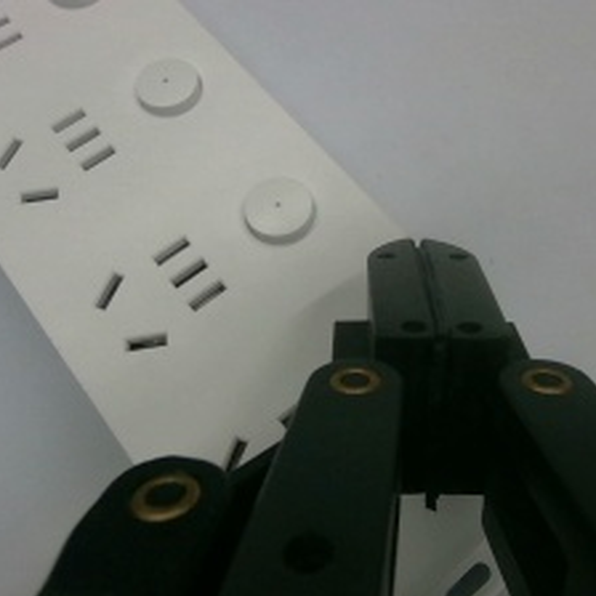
Which side of the frame should the arm head for if it wants to avoid the power strip: left or right? -> right
Which side of the round button at column 278, row 203 would I tap, right or left as seen in the image, to move it closer to the power strip? -> right
